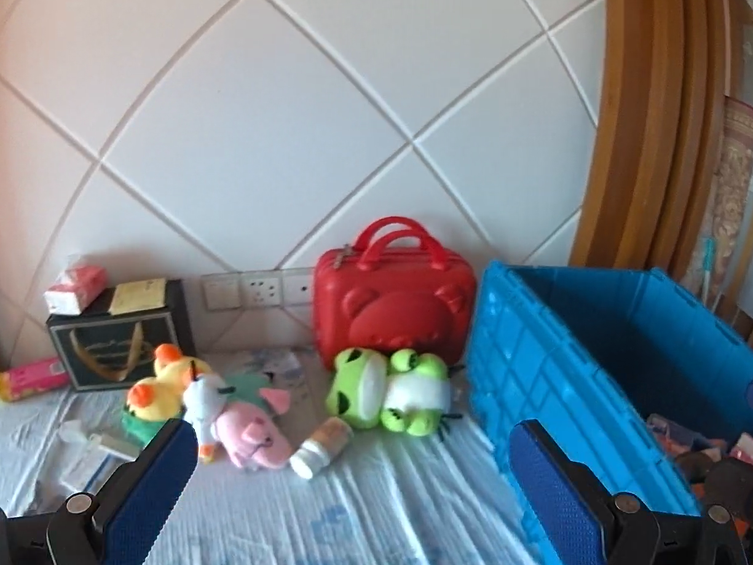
The width of the green frog plush near (404, 391) is 0.127 m.
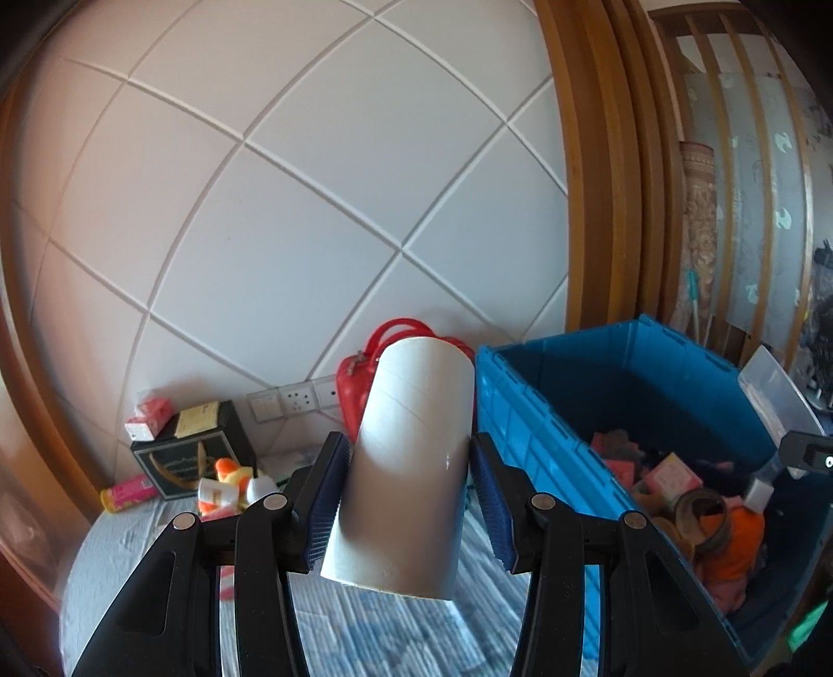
The width of the white cylinder near (394, 539) is 0.040 m.
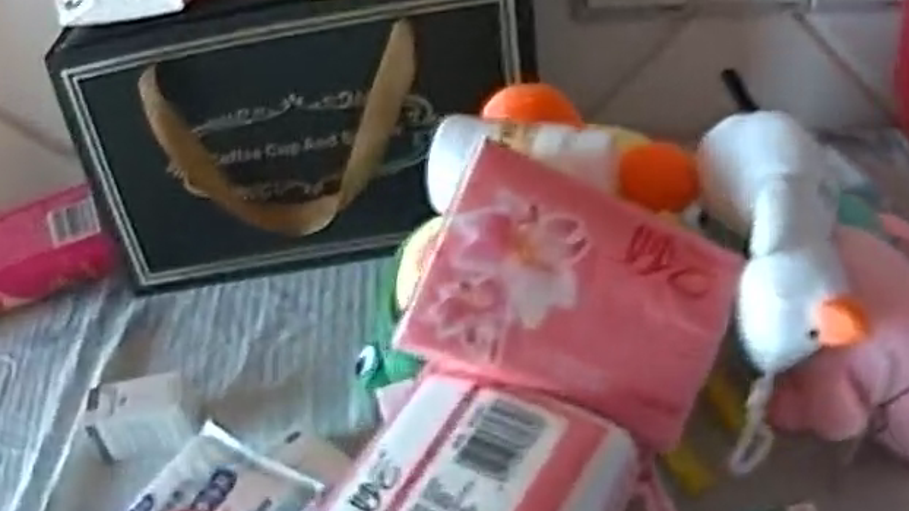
The width of the pink tissue pack near (557, 288) is 0.081 m.
